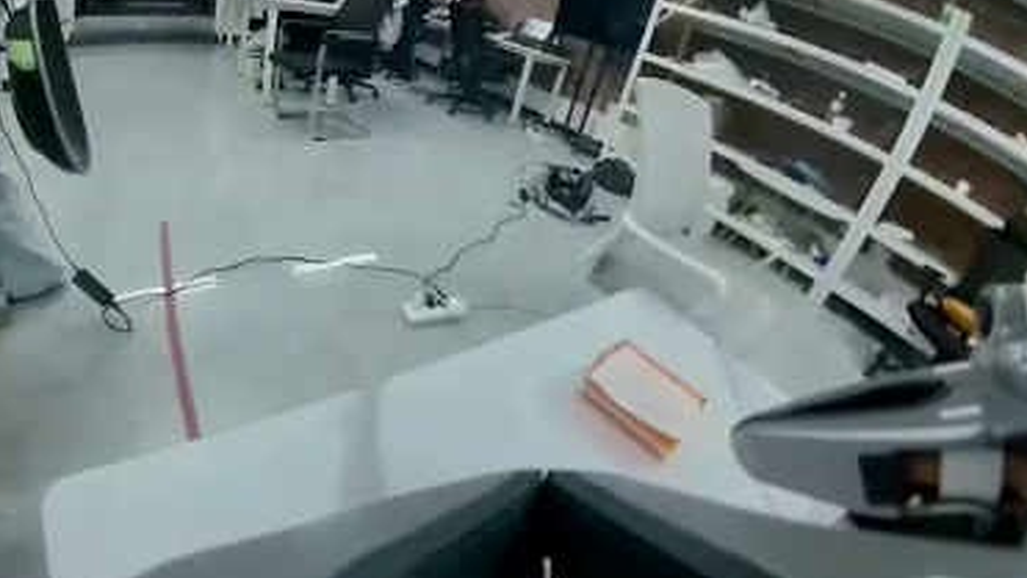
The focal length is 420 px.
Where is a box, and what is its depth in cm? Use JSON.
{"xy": [640, 391], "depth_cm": 51.5}
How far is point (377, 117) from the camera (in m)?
2.912
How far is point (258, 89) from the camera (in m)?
2.759
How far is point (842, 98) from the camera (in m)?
2.233
